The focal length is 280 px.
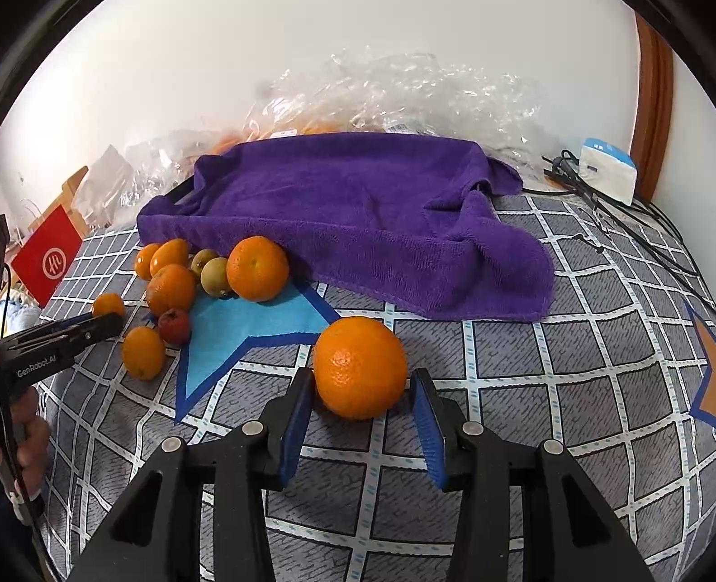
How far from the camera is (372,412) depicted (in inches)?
3.91

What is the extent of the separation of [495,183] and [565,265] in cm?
11.7

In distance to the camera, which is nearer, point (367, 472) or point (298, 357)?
point (367, 472)

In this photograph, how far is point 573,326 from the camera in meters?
0.13

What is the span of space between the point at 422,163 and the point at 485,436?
0.28 m

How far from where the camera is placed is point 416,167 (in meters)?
0.28

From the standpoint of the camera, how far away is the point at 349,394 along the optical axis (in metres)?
0.10

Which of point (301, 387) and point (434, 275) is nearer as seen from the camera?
point (301, 387)

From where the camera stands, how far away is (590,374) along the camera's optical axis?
0.342ft

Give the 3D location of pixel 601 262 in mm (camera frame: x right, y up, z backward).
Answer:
(181, 25, -149)

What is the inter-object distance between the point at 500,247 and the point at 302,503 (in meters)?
0.15

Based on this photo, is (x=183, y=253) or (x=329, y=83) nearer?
(x=183, y=253)

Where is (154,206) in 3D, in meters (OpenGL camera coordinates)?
(-0.229, 0.098, -0.244)

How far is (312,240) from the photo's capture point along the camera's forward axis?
16.0cm

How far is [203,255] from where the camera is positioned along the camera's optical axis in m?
0.18

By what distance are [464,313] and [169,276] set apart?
0.612 feet

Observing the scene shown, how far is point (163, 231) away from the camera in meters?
0.21

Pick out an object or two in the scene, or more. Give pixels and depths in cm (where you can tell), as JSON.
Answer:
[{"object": "purple towel", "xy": [357, 213], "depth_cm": 22.1}, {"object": "red box", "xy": [49, 258]}]
